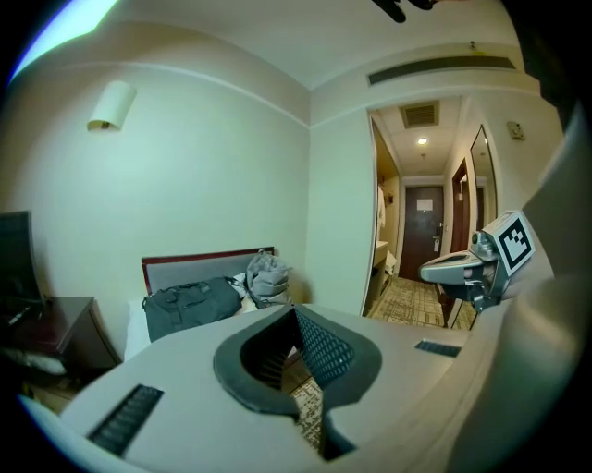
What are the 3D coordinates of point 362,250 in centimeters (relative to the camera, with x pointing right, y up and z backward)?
(57.1, -12.5, -107.2)

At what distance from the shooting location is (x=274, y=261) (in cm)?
100.7

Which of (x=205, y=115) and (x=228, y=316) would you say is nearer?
(x=228, y=316)

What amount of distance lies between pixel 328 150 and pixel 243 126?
81.5cm

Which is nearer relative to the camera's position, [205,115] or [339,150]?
[205,115]

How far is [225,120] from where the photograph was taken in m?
0.774

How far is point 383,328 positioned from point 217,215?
3.161ft

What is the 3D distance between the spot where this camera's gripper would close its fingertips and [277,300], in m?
0.801

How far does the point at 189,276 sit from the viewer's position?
0.704 metres

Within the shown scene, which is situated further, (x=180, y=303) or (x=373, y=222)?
(x=373, y=222)

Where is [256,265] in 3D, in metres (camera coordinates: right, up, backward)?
(-0.235, -0.199, -0.899)

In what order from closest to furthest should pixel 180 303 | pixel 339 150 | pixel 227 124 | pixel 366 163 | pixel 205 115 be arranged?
pixel 180 303
pixel 205 115
pixel 227 124
pixel 366 163
pixel 339 150

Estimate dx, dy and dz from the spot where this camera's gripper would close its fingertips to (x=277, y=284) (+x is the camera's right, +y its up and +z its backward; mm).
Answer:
(-97, -231, -680)

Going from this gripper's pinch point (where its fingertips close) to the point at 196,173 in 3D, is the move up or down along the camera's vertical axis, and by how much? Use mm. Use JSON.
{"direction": "up", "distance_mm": 437}

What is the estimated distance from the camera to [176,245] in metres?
0.681

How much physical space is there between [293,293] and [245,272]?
0.681 metres

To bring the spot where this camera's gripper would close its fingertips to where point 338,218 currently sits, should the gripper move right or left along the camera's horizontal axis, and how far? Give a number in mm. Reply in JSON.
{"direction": "right", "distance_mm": 405}

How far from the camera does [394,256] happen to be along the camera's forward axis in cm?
222.4

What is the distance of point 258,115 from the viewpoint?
0.934 meters

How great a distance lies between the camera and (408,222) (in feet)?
8.105

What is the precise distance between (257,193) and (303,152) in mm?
726

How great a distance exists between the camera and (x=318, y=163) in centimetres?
133.7

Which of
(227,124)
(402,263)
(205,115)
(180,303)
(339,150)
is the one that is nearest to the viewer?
(180,303)

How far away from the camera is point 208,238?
0.813 meters

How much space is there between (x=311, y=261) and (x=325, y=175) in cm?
90.0

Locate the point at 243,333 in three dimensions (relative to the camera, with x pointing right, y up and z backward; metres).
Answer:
(-0.027, -0.055, -0.068)

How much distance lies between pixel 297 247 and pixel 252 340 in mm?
1332
